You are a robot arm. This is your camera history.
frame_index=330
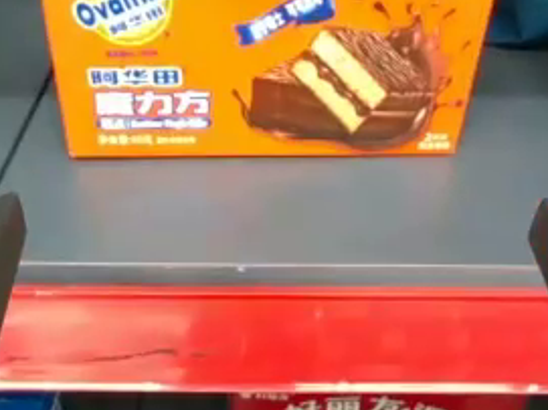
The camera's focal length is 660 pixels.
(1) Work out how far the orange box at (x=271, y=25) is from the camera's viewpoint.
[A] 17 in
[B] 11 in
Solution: [B] 11 in
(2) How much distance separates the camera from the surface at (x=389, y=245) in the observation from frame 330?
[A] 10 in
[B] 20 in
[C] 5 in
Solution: [A] 10 in
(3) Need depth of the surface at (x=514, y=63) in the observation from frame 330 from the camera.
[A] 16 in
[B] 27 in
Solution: [A] 16 in
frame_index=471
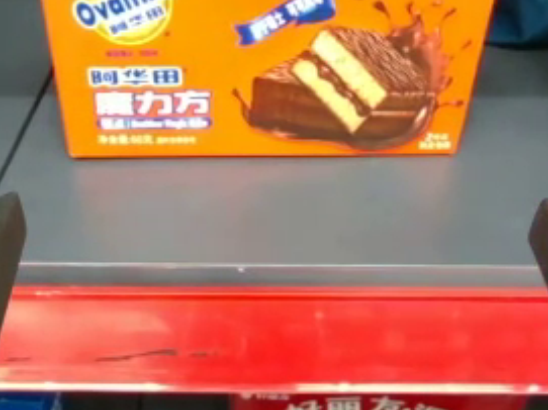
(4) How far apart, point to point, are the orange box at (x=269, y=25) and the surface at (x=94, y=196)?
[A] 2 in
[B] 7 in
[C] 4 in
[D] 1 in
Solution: [C] 4 in
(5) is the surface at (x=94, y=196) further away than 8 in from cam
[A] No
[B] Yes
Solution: [B] Yes
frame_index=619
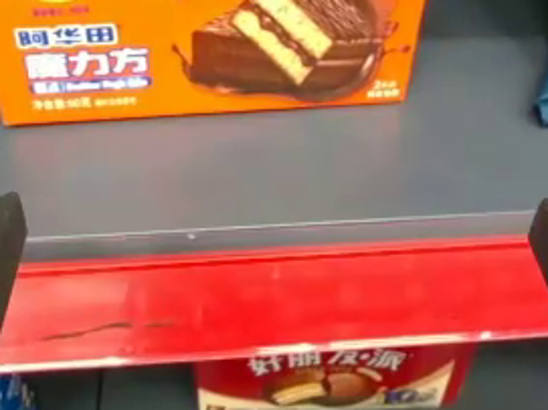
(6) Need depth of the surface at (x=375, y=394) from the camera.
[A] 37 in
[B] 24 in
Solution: [B] 24 in
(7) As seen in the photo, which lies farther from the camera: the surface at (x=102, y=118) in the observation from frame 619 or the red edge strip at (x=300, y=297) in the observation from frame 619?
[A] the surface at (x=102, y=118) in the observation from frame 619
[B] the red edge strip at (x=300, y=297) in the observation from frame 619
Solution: [A] the surface at (x=102, y=118) in the observation from frame 619
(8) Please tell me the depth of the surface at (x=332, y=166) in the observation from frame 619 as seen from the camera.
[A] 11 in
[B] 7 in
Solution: [A] 11 in
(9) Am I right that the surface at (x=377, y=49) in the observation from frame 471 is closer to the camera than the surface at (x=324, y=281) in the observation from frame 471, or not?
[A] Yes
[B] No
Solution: [B] No
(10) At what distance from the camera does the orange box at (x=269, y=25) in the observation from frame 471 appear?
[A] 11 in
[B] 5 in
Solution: [A] 11 in
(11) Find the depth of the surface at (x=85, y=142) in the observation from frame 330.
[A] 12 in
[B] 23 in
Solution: [A] 12 in
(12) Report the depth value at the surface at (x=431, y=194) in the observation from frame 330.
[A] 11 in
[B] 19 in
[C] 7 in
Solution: [A] 11 in
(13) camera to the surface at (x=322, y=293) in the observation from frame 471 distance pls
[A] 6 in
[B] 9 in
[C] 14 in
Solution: [B] 9 in
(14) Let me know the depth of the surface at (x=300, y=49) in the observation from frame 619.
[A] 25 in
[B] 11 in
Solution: [B] 11 in
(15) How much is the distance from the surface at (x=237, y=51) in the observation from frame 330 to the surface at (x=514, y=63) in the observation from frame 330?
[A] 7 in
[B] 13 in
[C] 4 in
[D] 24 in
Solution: [A] 7 in
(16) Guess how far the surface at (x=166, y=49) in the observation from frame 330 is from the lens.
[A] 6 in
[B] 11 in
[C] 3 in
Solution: [B] 11 in
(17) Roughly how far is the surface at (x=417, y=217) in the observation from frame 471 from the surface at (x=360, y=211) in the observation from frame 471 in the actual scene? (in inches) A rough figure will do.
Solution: 1 in
